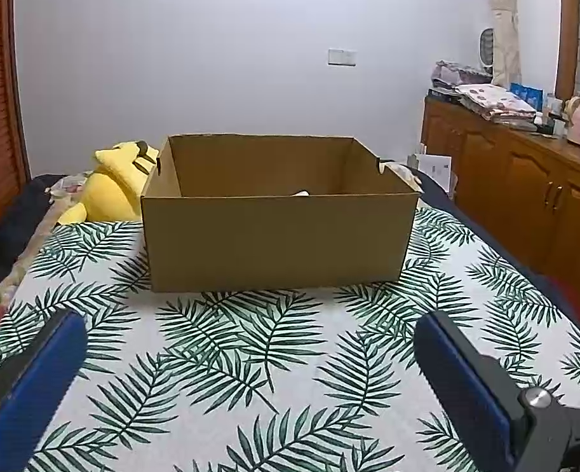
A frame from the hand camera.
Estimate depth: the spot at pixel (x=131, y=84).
1.90 meters
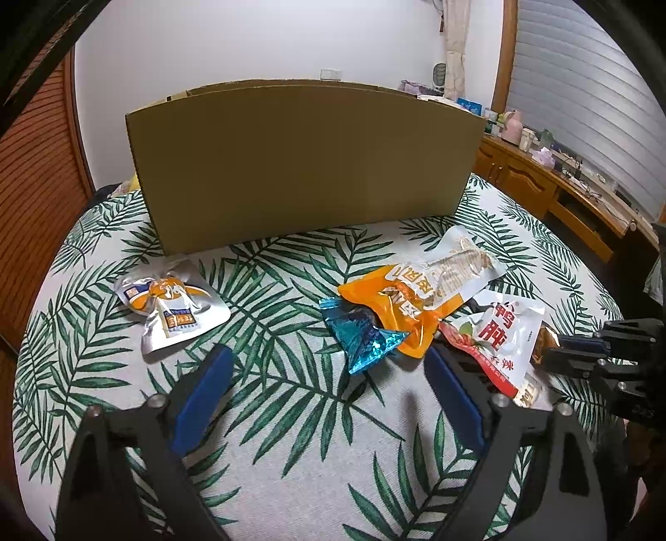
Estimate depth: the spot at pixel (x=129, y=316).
0.14 meters
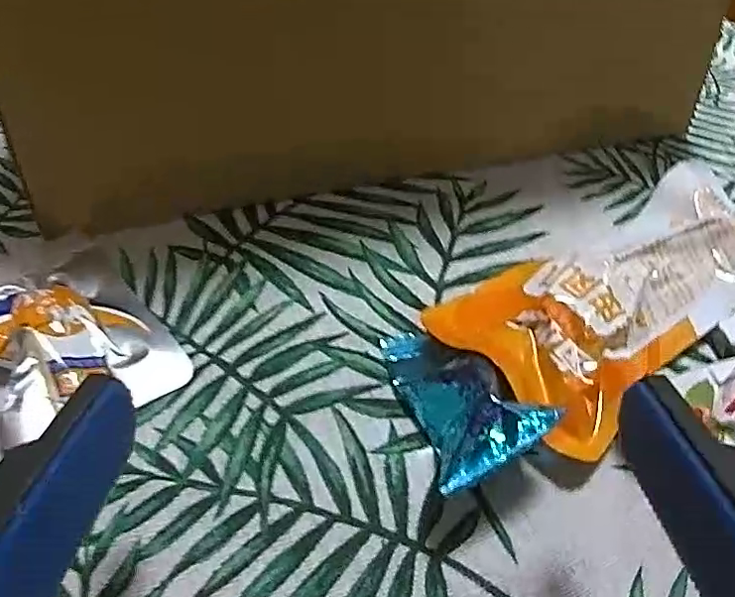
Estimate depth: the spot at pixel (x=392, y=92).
0.21 meters
